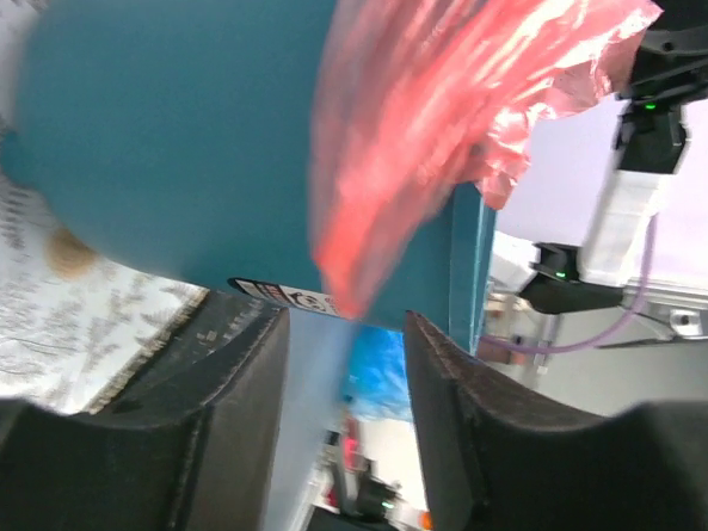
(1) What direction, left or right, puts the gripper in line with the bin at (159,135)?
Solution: Left for the bin at (159,135).
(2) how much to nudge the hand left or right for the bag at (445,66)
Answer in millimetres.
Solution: Approximately 31 millimetres right.
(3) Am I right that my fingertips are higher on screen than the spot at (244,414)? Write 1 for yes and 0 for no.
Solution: 1.
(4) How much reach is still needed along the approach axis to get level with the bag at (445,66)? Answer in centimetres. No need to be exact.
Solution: Around 6 centimetres to go.
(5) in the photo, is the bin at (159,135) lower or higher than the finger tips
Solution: In the photo, the bin at (159,135) appears higher than the finger tips.
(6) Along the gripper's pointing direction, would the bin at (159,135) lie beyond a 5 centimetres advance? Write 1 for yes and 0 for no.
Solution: 1
